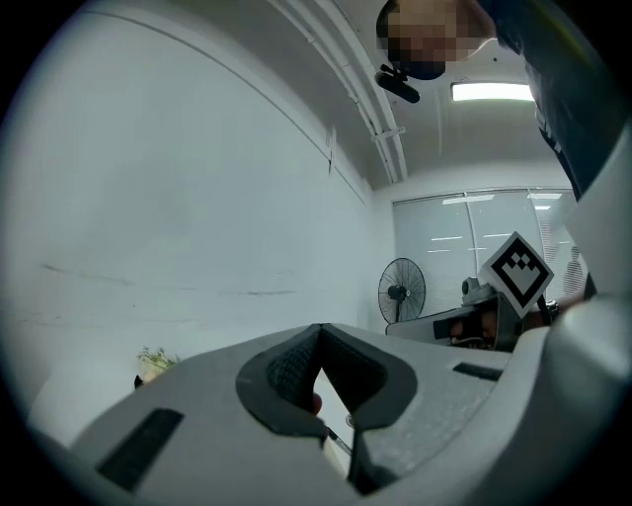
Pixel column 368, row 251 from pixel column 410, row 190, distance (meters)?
roughly 1.29 metres
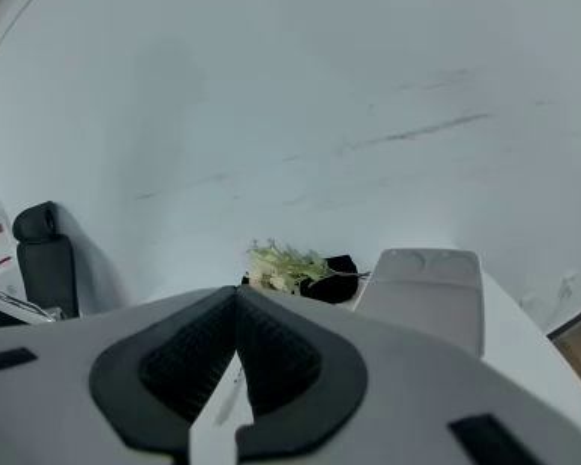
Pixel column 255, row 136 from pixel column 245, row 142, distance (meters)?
roughly 0.03 metres
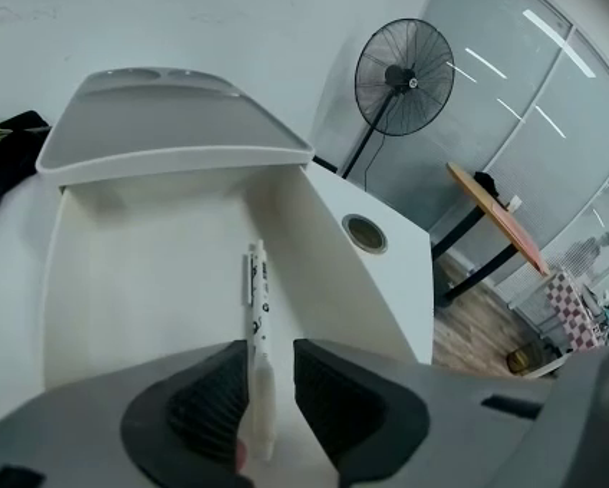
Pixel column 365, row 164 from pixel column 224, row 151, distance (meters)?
roughly 2.28 metres
